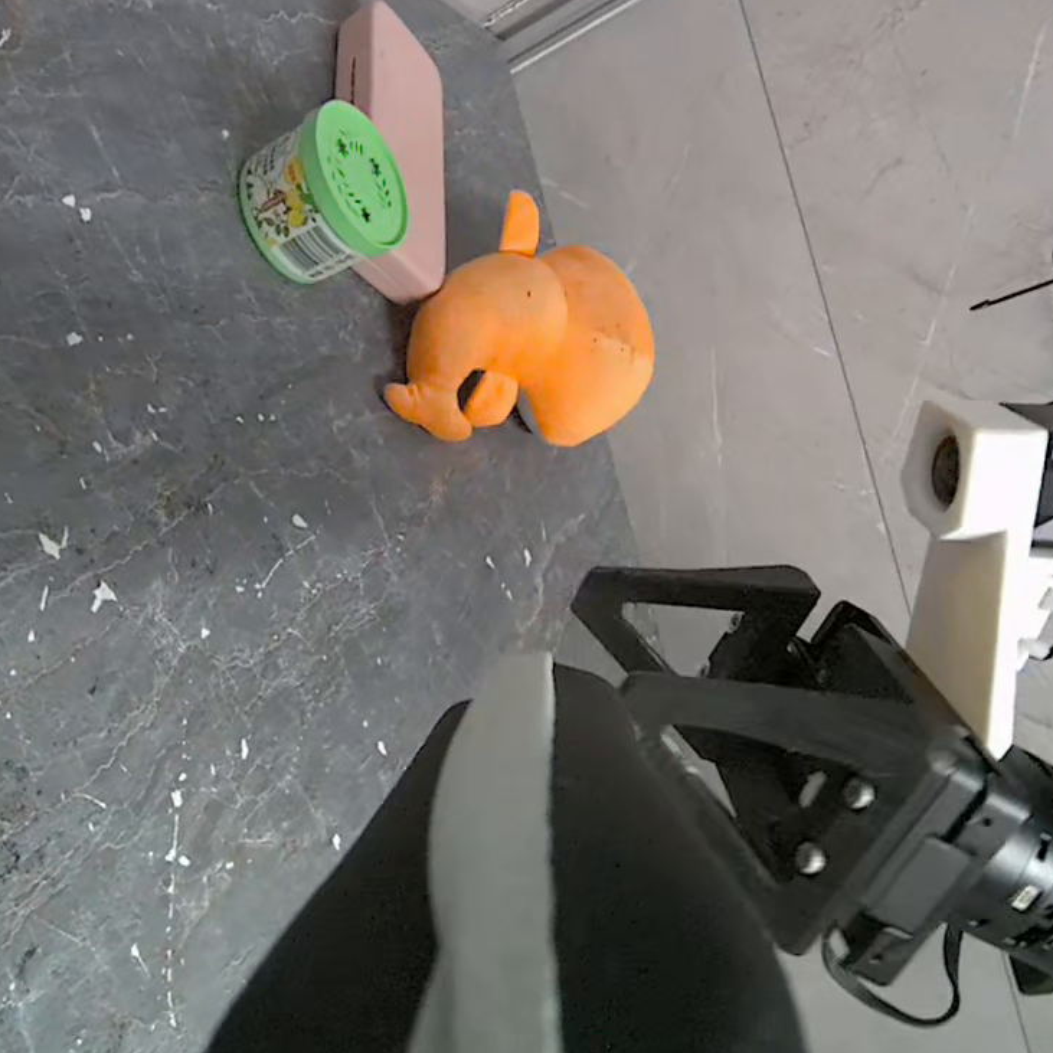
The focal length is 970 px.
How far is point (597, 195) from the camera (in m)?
0.83
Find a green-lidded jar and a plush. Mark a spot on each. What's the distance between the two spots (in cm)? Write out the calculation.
Green-lidded jar: at (320, 186), depth ≈ 43.2 cm
Plush: at (532, 330), depth ≈ 57.0 cm
Offset in the image plane ≈ 10.6 cm
Depth offset = 57.0 − 43.2 = 13.8 cm
Distance = √(offset in the image plane² + depth offset²) = √(10.6² + 13.8²) = 17.4 cm
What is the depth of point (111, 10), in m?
0.42
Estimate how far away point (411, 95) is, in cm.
56.2
